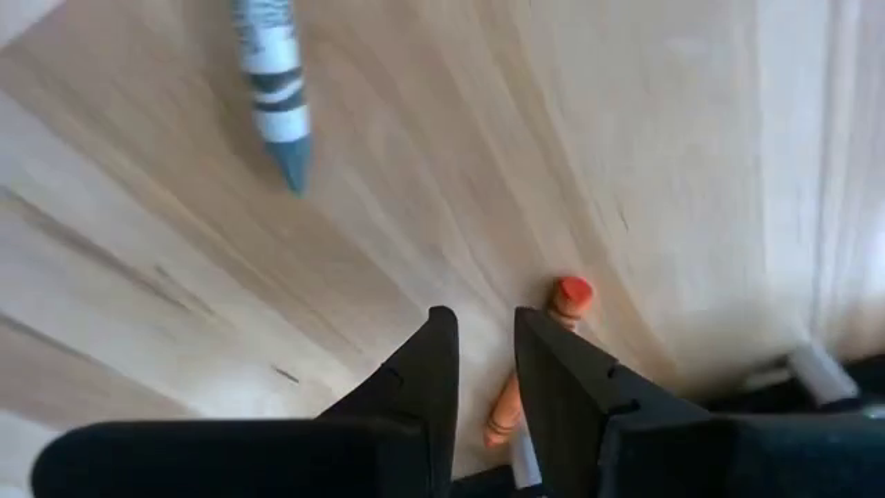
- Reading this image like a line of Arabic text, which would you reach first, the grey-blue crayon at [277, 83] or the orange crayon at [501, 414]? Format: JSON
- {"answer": "the orange crayon"}
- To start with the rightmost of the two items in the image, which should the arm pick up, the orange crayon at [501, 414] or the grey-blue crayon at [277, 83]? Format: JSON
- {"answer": "the orange crayon"}
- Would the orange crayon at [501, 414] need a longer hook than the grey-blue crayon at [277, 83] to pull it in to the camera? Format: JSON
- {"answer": "yes"}
